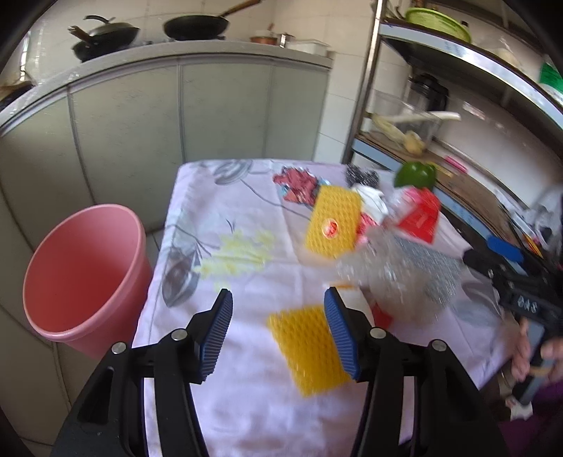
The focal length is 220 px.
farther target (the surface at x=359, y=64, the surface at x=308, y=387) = The surface at x=359, y=64.
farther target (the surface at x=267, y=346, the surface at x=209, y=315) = The surface at x=267, y=346.
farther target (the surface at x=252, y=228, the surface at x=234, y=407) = The surface at x=252, y=228.
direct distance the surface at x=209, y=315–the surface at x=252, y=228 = 193 millimetres.
